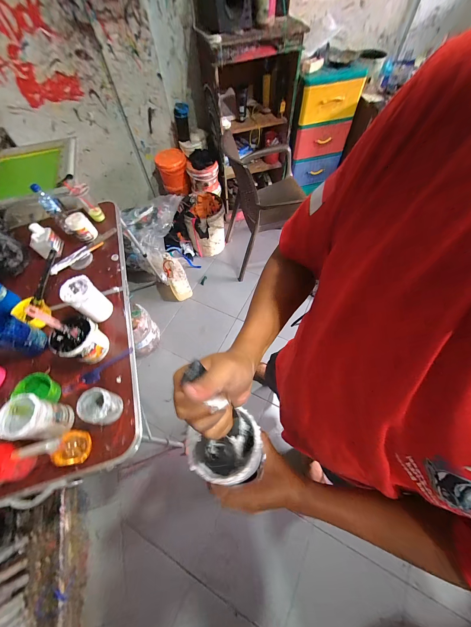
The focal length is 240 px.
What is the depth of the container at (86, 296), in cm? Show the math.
Edge pixels: (66, 280), (106, 320)
Real span: about 19.6 cm
Apparent span = sqrt((106 - 66)^2 + (320 - 280)^2) = 57 px
Distance = focal length * real span / apparent span = 240 * 19.6 / 57 = 82.5 cm
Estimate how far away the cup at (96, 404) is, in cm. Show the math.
Edge pixels: (75, 406), (123, 406)
Real span: about 13.7 cm
Apparent span = 123 - 75 = 48 px
Distance = focal length * real span / apparent span = 240 * 13.7 / 48 = 68.5 cm
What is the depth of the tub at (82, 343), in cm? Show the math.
Edge pixels: (48, 341), (109, 341)
Real span: about 19.9 cm
Apparent span = 109 - 48 = 61 px
Distance = focal length * real span / apparent span = 240 * 19.9 / 61 = 78.3 cm
